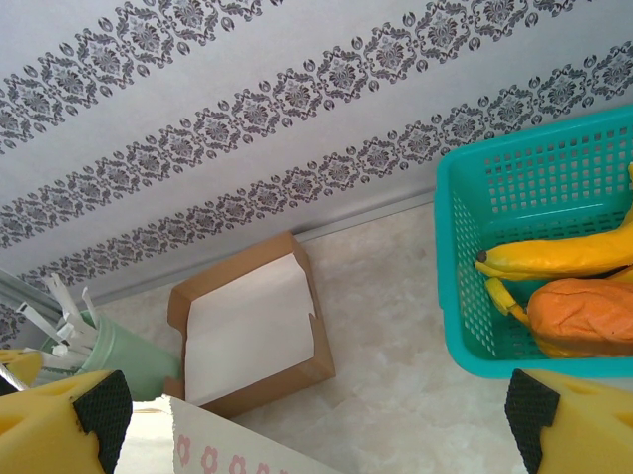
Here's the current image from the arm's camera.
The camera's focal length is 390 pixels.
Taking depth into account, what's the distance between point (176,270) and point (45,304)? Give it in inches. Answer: 12.7 inches
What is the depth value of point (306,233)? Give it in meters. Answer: 0.636 meters
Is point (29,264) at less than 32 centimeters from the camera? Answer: No
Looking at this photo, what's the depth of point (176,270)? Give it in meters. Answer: 0.743 meters
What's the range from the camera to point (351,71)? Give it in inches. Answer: 18.2 inches
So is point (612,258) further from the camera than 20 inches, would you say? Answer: No
